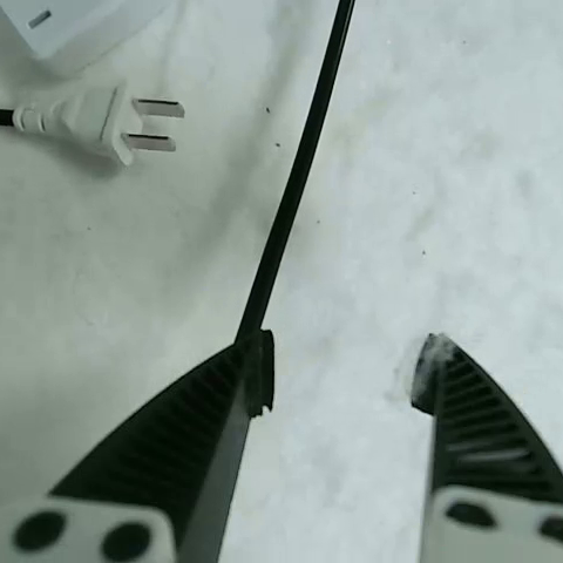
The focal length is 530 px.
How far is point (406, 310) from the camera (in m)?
0.181
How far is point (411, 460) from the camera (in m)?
0.182
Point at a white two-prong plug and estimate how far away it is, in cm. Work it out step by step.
Position in the image: (99, 117)
Endpoints: (88, 149), (108, 87)
Size in pixels = √((108 − 88)² + (149 − 87)²) = 65 px
True size ≈ 2.1 cm
Depth = focal length × true size / size in pixels = 530 × 2.1 / 65 = 17.1 cm
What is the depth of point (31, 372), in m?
0.179
